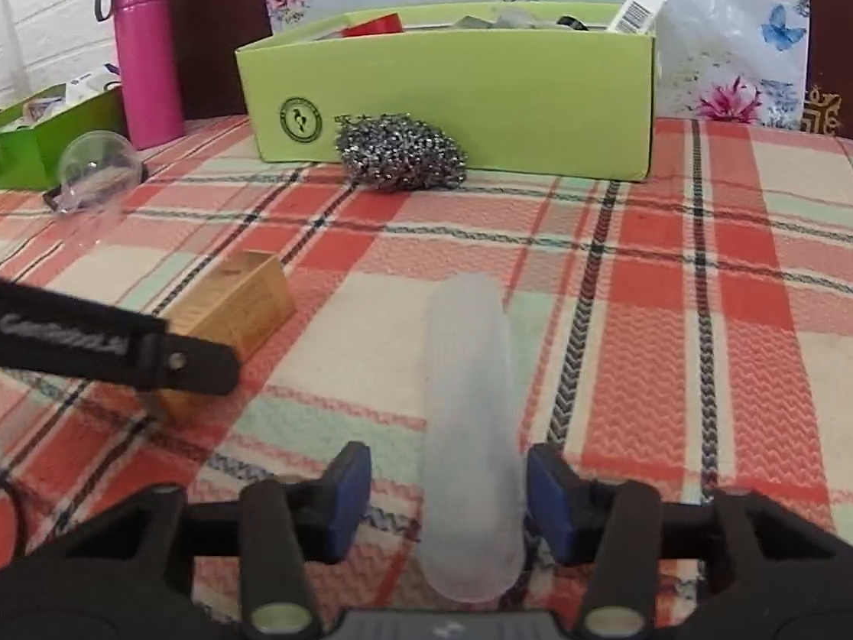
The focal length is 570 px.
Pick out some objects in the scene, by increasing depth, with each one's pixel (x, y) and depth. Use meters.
white translucent tube: [471, 545]; 0.133 m
light green box: [573, 102]; 0.297 m
red packet: [390, 23]; 0.384 m

